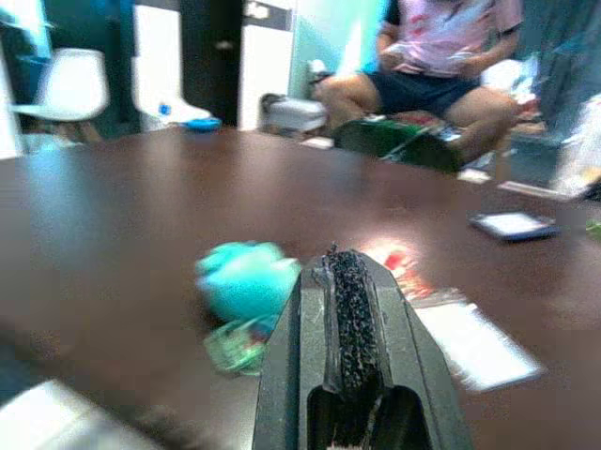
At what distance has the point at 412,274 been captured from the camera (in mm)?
385

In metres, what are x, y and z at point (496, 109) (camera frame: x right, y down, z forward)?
(0.588, -0.331, 1.148)

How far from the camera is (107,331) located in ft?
0.921

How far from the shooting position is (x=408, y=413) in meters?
0.068

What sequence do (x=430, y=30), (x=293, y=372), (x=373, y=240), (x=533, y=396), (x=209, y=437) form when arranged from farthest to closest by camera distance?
(x=430, y=30) > (x=373, y=240) > (x=533, y=396) > (x=209, y=437) > (x=293, y=372)

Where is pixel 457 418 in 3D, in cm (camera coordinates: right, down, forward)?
(2.7, 3.4, 6.6)

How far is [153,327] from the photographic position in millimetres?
286

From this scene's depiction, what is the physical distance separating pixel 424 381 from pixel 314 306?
0.025 m

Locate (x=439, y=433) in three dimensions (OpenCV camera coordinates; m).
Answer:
(0.023, 0.035, 0.063)

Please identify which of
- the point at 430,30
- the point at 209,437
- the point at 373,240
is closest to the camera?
the point at 209,437

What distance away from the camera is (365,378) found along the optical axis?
2.69 inches

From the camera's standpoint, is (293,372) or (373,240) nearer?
(293,372)

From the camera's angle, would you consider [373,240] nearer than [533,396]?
No

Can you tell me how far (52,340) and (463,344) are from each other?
0.300 metres

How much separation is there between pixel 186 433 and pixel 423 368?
0.633 feet

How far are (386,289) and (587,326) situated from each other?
34.3 cm

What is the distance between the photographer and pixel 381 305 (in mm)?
82

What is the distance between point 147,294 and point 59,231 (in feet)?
0.526

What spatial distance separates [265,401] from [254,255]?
24.8 centimetres

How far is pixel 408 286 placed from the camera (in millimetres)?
364

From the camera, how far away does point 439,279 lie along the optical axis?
380mm

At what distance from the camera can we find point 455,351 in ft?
0.946

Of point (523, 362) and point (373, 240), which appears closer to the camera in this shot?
point (523, 362)
